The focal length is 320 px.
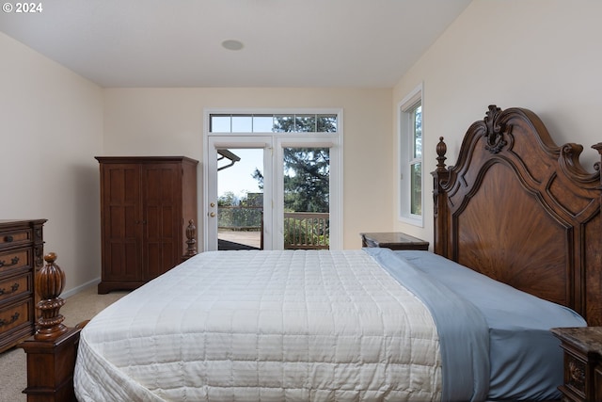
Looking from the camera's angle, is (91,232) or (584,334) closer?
(584,334)

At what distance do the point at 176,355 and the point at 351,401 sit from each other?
65cm

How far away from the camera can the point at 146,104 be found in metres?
4.30

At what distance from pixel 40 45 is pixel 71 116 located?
33.1 inches

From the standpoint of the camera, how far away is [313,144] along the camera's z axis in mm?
4312

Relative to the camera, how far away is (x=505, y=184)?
71.1 inches

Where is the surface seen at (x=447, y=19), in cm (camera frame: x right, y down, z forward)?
(120, -149, 262)

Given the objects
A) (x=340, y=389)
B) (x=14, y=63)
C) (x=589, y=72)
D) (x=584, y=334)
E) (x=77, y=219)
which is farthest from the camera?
(x=77, y=219)

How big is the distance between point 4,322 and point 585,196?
3.63m

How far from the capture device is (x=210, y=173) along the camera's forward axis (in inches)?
172

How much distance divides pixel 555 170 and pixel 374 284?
3.19ft

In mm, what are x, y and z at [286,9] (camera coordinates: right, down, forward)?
(-114, -1489, 2496)

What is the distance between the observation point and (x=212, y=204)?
173 inches

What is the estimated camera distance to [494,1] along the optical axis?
2.13 meters

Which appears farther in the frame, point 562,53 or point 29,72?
point 29,72

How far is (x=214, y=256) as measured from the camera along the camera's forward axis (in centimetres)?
241

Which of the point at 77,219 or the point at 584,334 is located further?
the point at 77,219

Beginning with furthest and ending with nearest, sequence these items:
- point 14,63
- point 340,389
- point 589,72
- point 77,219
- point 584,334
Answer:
1. point 77,219
2. point 14,63
3. point 589,72
4. point 340,389
5. point 584,334

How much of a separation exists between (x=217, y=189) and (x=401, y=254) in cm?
286

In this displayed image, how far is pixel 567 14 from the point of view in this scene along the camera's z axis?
1.54 m

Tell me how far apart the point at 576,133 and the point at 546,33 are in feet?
1.96

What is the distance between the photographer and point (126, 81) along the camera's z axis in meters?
4.05

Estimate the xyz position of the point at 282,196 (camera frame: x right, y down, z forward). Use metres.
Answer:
(-0.25, -0.06, 4.41)
